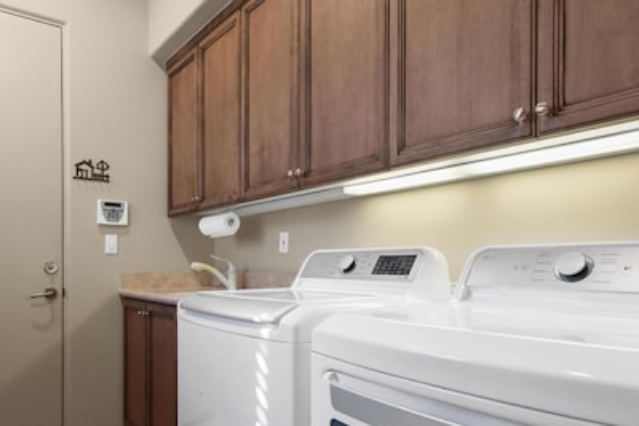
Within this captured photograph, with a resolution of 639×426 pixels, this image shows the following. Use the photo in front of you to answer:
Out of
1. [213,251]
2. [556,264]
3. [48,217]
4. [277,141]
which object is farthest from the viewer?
[213,251]

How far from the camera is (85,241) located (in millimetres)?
2565

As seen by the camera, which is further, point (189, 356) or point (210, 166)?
point (210, 166)

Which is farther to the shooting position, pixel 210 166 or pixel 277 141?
pixel 210 166

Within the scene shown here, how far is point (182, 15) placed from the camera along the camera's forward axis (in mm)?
2533

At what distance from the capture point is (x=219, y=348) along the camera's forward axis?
47.2 inches

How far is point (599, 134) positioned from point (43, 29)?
2.69 meters

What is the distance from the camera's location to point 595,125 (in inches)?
44.7

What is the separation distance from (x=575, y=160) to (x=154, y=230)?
2250 millimetres

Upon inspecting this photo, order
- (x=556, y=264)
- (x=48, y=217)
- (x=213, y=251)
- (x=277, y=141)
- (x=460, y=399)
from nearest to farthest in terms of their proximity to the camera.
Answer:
(x=460, y=399)
(x=556, y=264)
(x=277, y=141)
(x=48, y=217)
(x=213, y=251)

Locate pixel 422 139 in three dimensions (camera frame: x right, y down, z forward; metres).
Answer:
(0.29, -0.21, 1.45)

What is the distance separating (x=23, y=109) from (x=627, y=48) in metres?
2.62

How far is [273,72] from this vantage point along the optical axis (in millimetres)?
2050

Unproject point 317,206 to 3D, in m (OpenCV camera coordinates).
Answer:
(-0.02, -0.02, 2.29)

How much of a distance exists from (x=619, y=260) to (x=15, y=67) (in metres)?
2.80

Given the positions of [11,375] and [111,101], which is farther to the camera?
[111,101]

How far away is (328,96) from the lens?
1775mm

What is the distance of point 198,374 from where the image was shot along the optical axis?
130 centimetres

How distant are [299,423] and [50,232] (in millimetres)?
2120

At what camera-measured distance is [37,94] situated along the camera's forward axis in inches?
98.5

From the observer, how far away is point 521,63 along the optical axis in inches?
49.1

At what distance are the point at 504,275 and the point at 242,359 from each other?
0.72m

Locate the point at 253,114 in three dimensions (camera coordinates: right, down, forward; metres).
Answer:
(-0.31, -0.44, 2.16)
